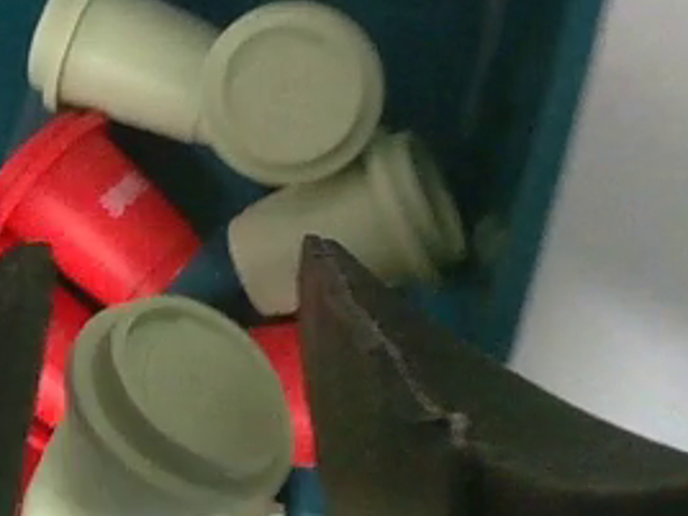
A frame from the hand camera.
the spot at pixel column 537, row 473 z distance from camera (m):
0.069
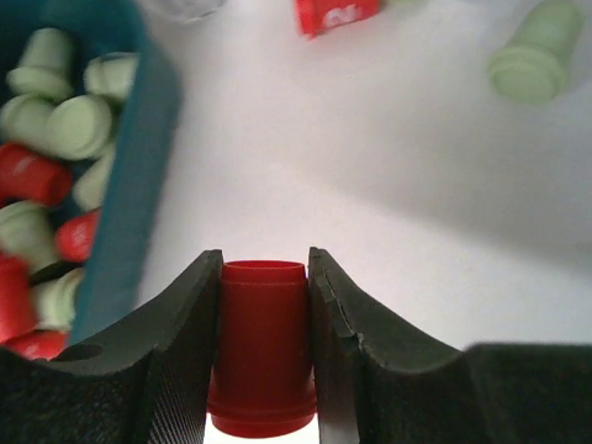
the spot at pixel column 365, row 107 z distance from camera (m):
0.266
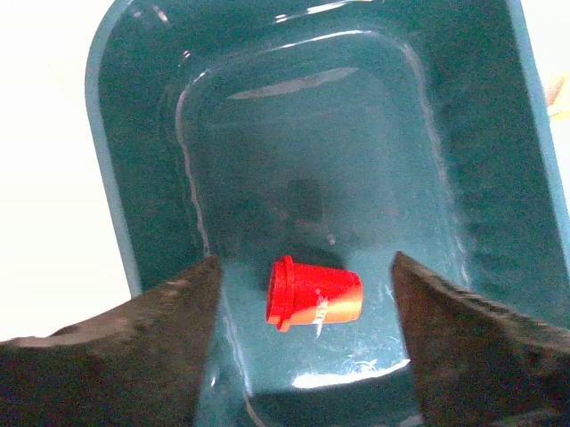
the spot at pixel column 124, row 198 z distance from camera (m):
0.133
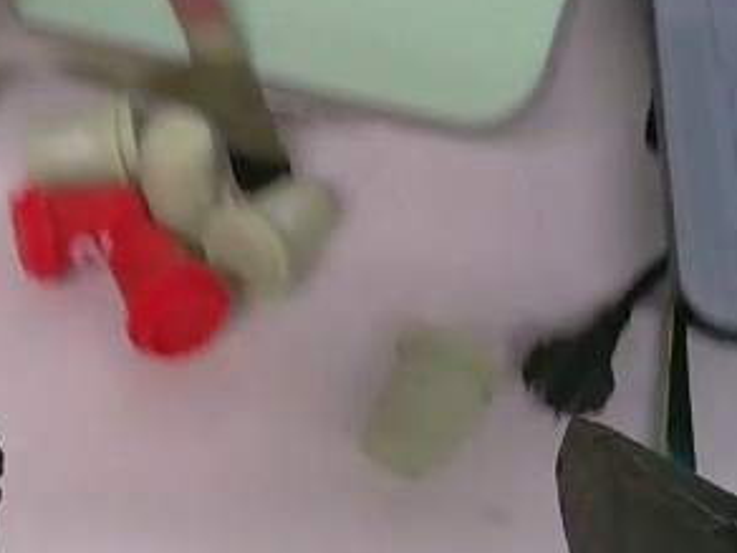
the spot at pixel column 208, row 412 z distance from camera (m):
0.330
